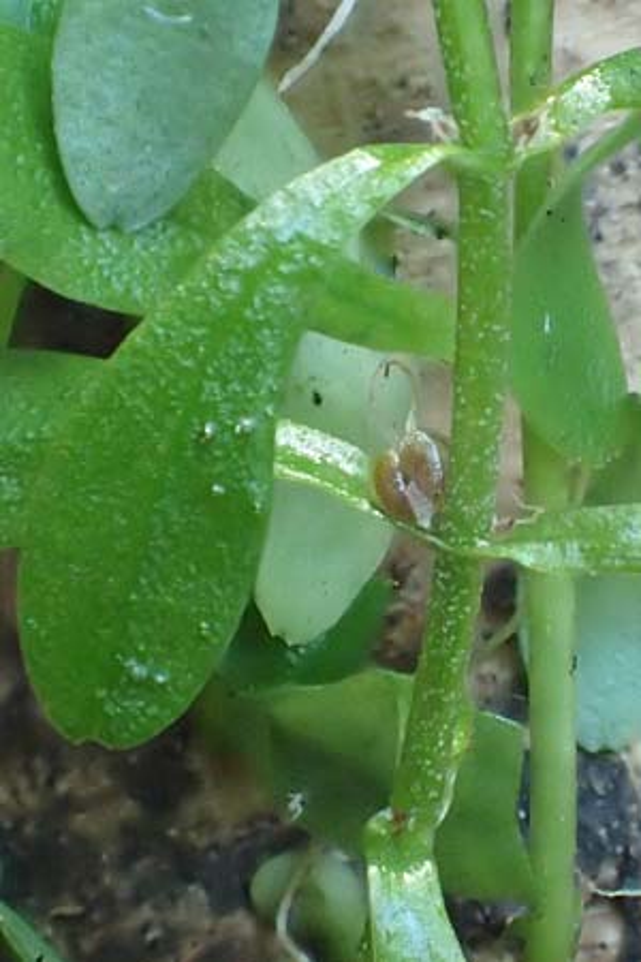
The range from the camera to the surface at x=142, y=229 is 2 in.
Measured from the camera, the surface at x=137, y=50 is 2 in away.
